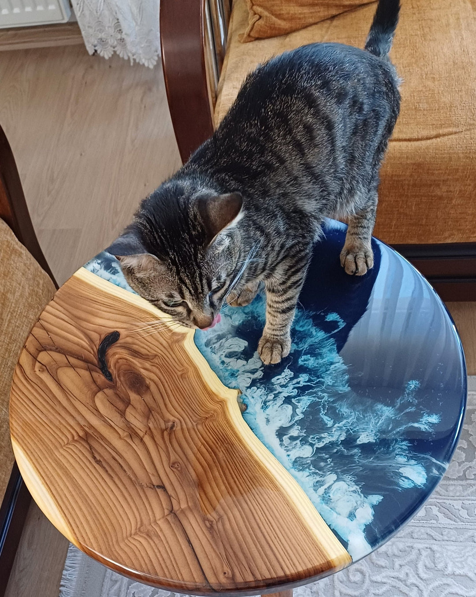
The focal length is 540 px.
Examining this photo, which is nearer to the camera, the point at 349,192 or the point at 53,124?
the point at 349,192

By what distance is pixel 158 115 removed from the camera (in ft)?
6.95

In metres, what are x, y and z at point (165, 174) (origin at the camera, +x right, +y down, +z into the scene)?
(-0.26, -0.44, 1.91)

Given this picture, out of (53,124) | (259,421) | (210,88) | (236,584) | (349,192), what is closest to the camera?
(236,584)

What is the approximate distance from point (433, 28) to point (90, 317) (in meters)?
1.09

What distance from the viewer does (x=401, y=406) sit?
786mm

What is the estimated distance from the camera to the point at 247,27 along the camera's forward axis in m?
1.44

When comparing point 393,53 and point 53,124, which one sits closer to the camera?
point 393,53

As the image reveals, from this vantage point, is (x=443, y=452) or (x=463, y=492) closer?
(x=443, y=452)

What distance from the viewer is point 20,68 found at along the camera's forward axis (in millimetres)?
2383

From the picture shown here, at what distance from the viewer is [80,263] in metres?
1.71

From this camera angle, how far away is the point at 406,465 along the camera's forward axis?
2.38 ft

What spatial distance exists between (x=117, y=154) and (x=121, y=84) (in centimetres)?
43

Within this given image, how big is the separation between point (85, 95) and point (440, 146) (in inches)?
63.2

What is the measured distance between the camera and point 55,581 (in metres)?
1.15

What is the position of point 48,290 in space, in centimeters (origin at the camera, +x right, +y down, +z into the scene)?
(-43, -2, 125)

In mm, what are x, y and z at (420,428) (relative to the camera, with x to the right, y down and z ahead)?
(255, 182, 760)

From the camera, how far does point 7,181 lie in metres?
1.10

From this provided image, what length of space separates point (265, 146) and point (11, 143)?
59.8 inches

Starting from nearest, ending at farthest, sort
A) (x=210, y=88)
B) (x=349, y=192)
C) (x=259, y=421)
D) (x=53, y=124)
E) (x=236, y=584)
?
(x=236, y=584)
(x=259, y=421)
(x=349, y=192)
(x=210, y=88)
(x=53, y=124)

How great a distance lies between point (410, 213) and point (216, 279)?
646 millimetres

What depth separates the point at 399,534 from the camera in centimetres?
117

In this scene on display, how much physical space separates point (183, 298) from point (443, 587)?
2.65ft
